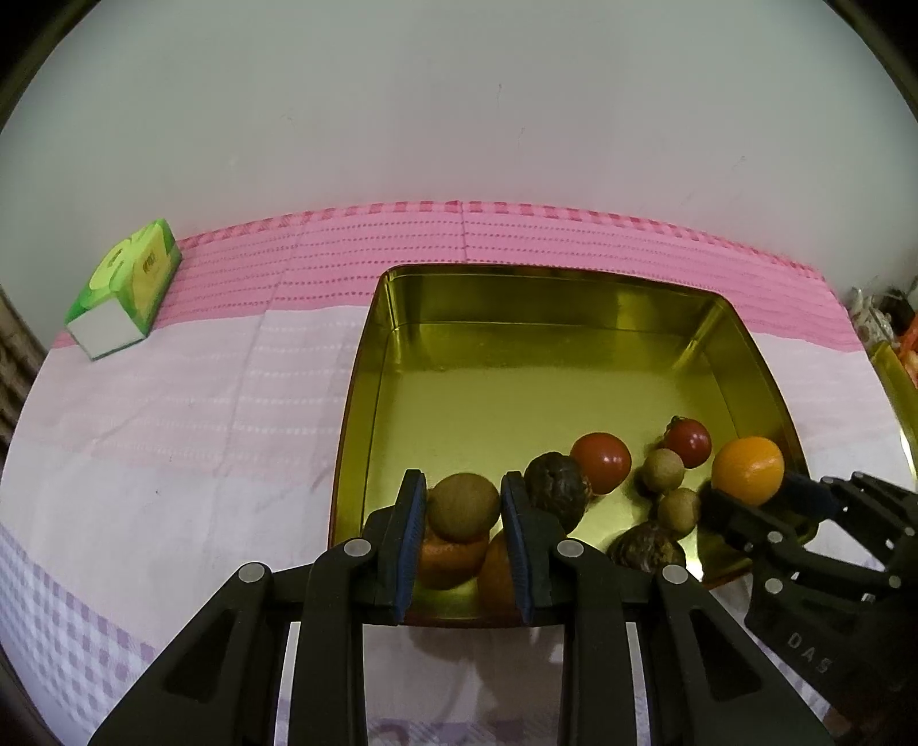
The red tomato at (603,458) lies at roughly 15.0 centimetres from the camera.
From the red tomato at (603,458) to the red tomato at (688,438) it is 5.7 centimetres.
